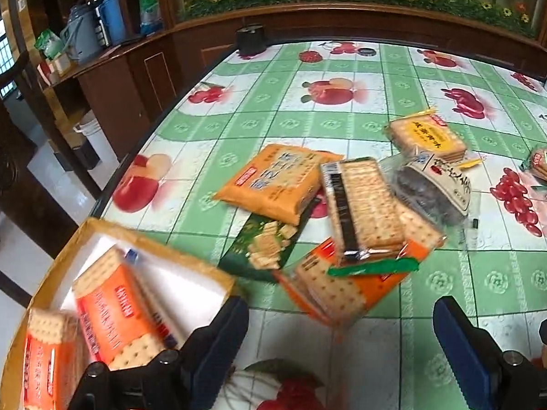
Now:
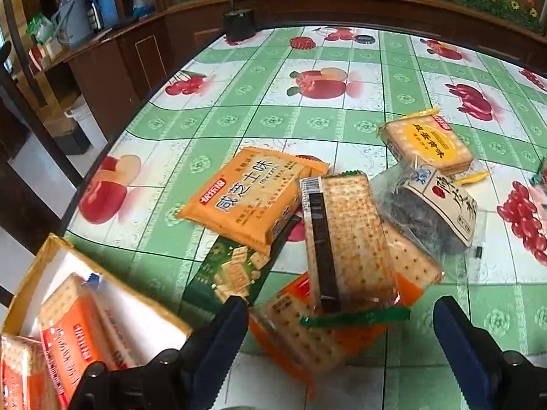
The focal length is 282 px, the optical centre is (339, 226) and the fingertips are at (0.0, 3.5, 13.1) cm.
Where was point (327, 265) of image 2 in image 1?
[348, 225]
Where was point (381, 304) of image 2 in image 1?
[394, 255]
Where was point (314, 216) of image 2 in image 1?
[335, 190]
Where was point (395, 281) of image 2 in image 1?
[405, 237]
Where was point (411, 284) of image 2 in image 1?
[419, 245]
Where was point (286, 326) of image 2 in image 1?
[313, 281]
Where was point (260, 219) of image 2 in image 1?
[289, 195]
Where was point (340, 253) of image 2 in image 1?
[358, 217]
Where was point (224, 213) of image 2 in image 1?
[258, 192]
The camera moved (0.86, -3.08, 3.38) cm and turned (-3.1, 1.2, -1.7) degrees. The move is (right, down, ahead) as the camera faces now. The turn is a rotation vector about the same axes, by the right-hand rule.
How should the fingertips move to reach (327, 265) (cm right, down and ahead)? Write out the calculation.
In image 1: (348, 225)
Lens distortion: small
Corrected for the turn = (348, 225) rotated by (3.1, -1.2, 1.7) degrees = (342, 210)
Disparity in y = 210 - 265 = -55 px
Pixels from centre = 210 - 226 = -16 px
Depth = (focal length * move down - pixels from centre * move ahead) / disparity = (282 * (-3.08) - (-16) * 3.38) / (-55) = (-868.56 - (-54.08)) / (-55) = -814.48 / (-55) = 14.8 cm
Right of the camera = (x - centre x) * depth / focal length = (327 - 339) * 14.8 / 282 = -0.6 cm
Down from the camera = (y - centre y) * depth / focal length = (265 - 226) * 14.8 / 282 = 2.0 cm
Offset = (right, down, depth) - fingertips = (-0.6, 2.0, 14.8) - (0.0, 3.5, 13.1) = (-0.6, -1.5, 1.7) cm
Between the fingers? no
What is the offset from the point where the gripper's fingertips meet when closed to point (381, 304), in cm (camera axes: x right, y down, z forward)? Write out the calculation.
In image 1: (394, 255)
Lens distortion: small
Corrected for the turn = (394, 255) rotated by (3.1, -1.2, 1.7) degrees = (387, 241)
Disparity in y = 241 - 304 = -63 px
Pixels from centre = 241 - 226 = 15 px
Depth = (focal length * move down - pixels from centre * move ahead) / disparity = (282 * (-3.08) - 15 * 3.38) / (-63) = (-868.56 - 50.7) / (-63) = -919.26 / (-63) = 14.6 cm
Right of the camera = (x - centre x) * depth / focal length = (381 - 339) * 14.6 / 282 = 2.2 cm
Down from the camera = (y - centre y) * depth / focal length = (304 - 226) * 14.6 / 282 = 4.0 cm
Offset = (right, down, depth) - fingertips = (2.2, 4.0, 14.6) - (0.0, 3.5, 13.1) = (2.2, 0.5, 1.5) cm
Between the fingers? maybe
